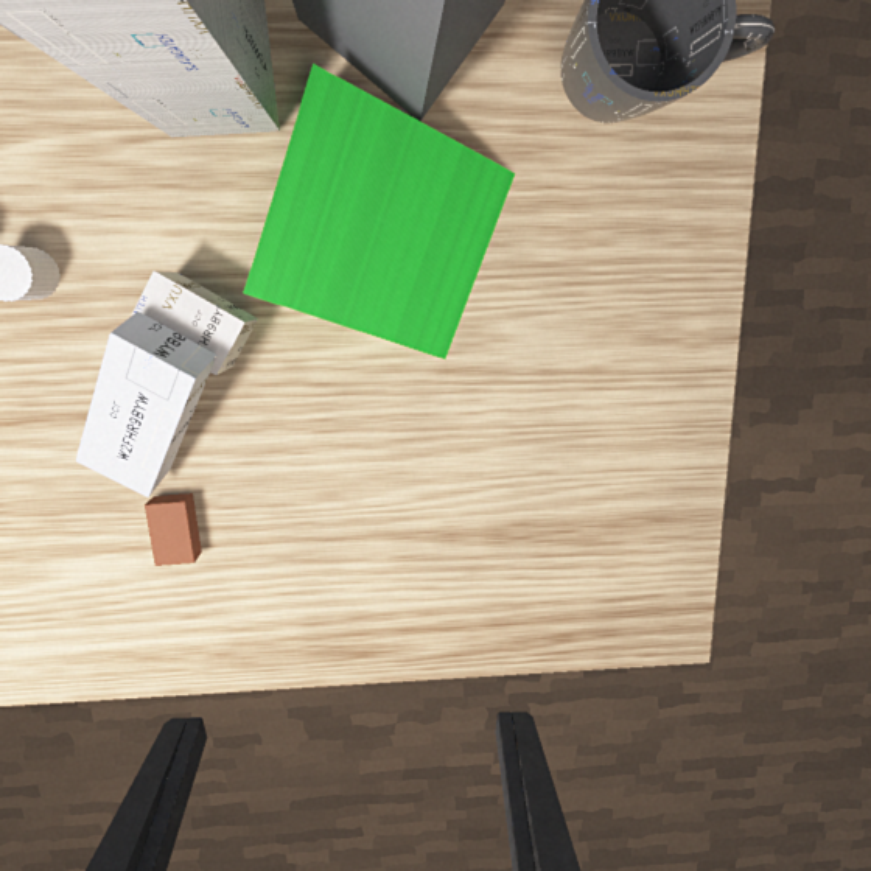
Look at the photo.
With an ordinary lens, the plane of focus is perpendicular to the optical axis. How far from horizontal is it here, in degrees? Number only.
14
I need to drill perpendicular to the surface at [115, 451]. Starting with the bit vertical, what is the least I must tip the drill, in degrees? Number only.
26
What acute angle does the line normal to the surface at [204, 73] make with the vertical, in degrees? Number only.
90
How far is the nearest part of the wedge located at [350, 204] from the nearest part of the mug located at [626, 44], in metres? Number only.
0.048
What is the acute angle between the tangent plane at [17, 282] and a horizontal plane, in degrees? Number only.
0
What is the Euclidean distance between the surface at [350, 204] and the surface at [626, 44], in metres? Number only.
0.180
